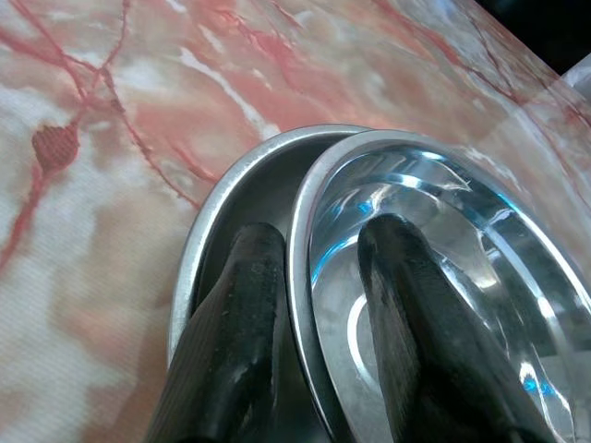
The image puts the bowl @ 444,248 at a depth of 17.0 centimetres.
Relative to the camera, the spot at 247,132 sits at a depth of 19.0 centimetres.
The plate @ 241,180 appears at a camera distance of 13.7 centimetres.
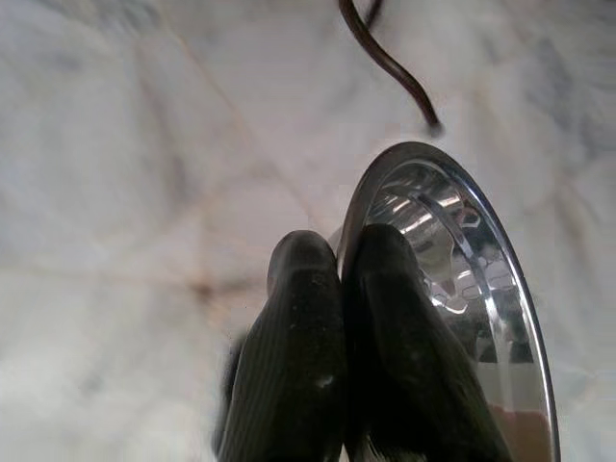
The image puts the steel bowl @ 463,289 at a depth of 18.2 centimetres.
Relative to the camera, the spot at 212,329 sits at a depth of 62.9 centimetres.
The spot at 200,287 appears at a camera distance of 63.6 centimetres.
